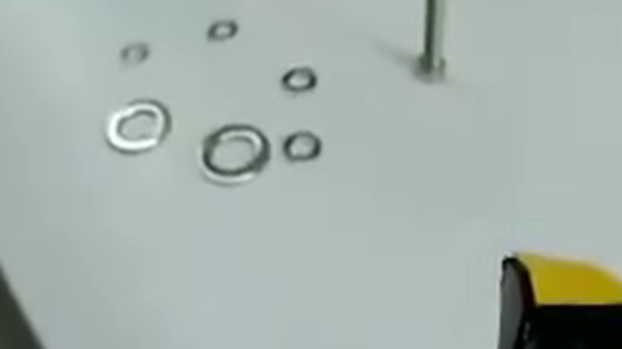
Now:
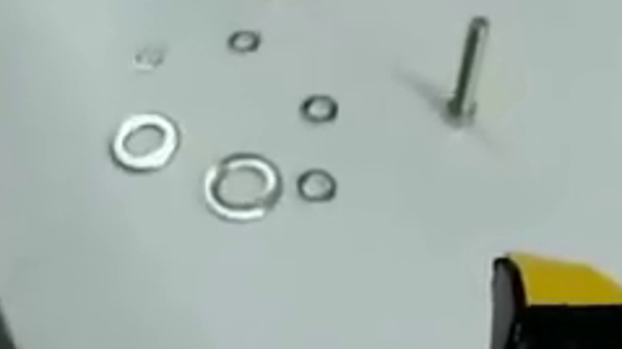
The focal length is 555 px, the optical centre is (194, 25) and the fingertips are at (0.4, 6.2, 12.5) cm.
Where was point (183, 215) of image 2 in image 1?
[177, 186]
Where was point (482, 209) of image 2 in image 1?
[460, 153]
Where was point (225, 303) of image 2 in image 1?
[225, 259]
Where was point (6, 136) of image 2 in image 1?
[5, 137]
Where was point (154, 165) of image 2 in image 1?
[147, 146]
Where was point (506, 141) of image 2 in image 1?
[475, 92]
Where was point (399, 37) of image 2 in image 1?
[369, 11]
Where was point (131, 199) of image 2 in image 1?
[127, 178]
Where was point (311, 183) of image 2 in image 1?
[296, 144]
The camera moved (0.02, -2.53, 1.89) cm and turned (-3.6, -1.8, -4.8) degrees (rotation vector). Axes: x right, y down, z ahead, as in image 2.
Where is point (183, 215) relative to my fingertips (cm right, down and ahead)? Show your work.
Same point in image 1: (177, 186)
Lens distortion: small
Without the rotation = (177, 186) rotated by (3.6, 1.8, 4.8) degrees = (183, 148)
Shift in y = 148 − 215 = -67 px
Pixels from centre = 148 − 25 = 123 px
Depth = (focal length × move down − pixels from centre × move ahead) ÷ shift = (555 × (-2.53) − 123 × 1.89) ÷ (-67) = (-1404.15 − 232.47) ÷ (-67) = -1636.62 ÷ (-67) = 24.4 cm
Right of the camera ≈ -0.5 cm
Down from the camera ≈ 8.7 cm
From the fingertips = (right, down, depth) − fingertips = (-0.5, 8.7, 24.4) − (0.4, 6.2, 12.5) = (-0.9, 2.5, 11.9) cm
Would closing now pinch that exact spot? no
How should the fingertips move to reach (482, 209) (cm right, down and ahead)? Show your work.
Same point in image 1: (460, 153)
Lens distortion: too large to triangulate
Depth by eye ≈ 20.2 cm
Right of the camera ≈ 12.1 cm
Down from the camera ≈ 7.8 cm
From the fingertips = (right, down, depth) − fingertips = (12.1, 7.8, 20.2) − (0.4, 6.2, 12.5) = (11.7, 1.6, 7.7) cm
Would closing now pinch that exact spot? no
